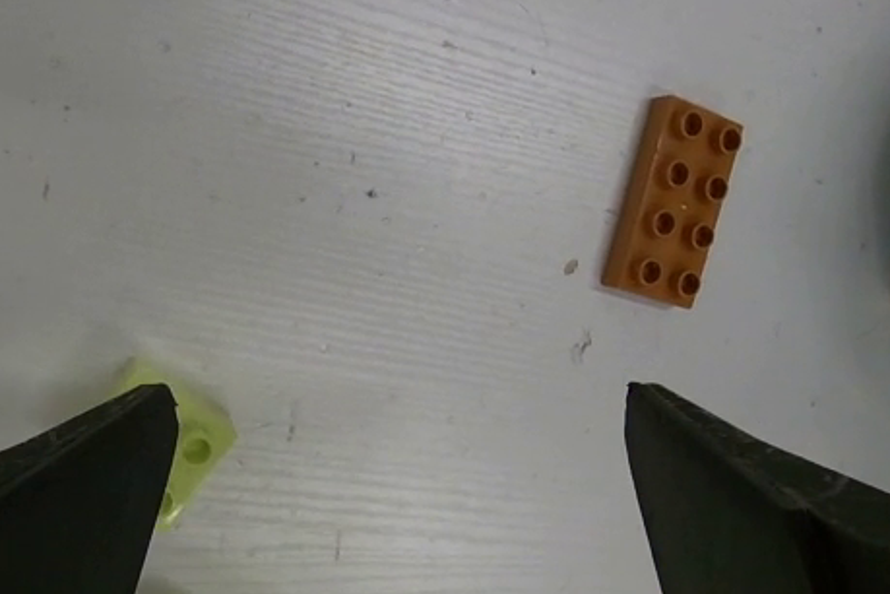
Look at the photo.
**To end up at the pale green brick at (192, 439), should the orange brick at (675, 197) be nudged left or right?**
left

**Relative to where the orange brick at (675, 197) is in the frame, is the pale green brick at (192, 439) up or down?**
down

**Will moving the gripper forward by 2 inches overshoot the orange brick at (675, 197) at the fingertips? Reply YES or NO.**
NO.

